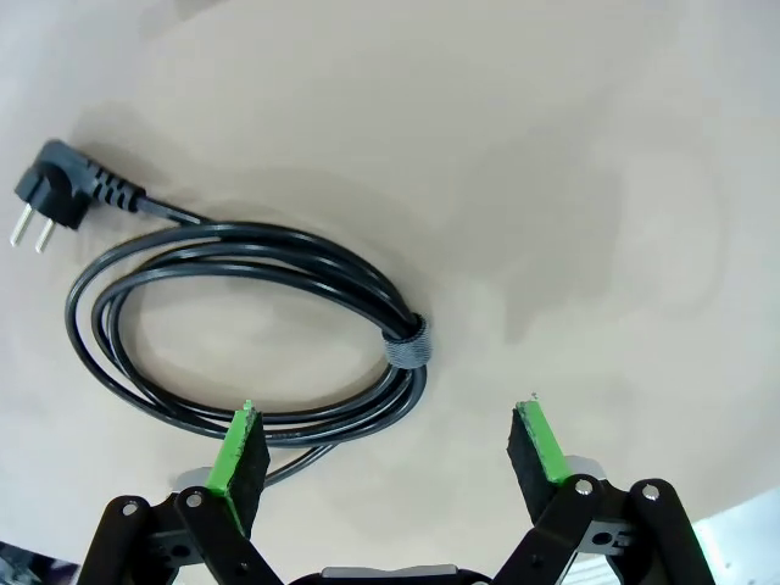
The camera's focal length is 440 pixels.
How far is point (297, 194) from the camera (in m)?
0.16
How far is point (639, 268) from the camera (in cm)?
16.4
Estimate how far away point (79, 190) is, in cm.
14.2
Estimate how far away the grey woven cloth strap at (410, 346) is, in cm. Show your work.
Real size ≈ 1.9 cm
Edge pixels: (389, 363), (429, 333)
Apparent size = √((429 − 389)² + (363 − 333)²) = 50 px
Depth = focal length × real size ÷ apparent size = 440 × 1.9 ÷ 50 = 16.7 cm
